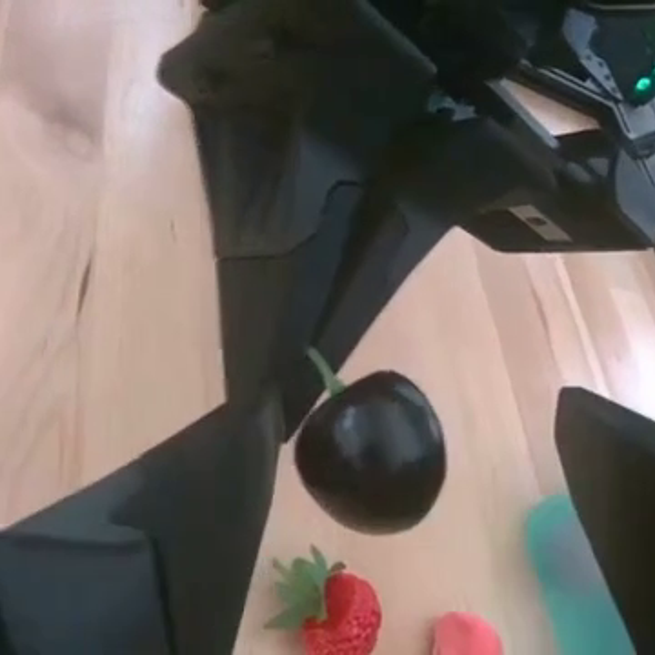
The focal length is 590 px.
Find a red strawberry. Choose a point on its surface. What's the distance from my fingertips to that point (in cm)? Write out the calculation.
Where the fingertips would meet: at (417, 426), depth ≈ 10.9 cm
Red strawberry: at (326, 594), depth ≈ 22.1 cm
Ahead = object depth - fingertip depth = 22.1 - 10.9 = 11.2 cm
Right of the fingertips ≈ -2.3 cm
Down from the fingertips ≈ 8.2 cm
Straight-line distance = sqrt(ahead^2 + right^2 + down^2) = sqrt(11.2^2 + (-2.3)^2 + 8.2^2) = 14.1 cm
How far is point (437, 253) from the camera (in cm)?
38.2
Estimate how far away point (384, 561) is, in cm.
26.3
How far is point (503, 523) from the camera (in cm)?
30.9
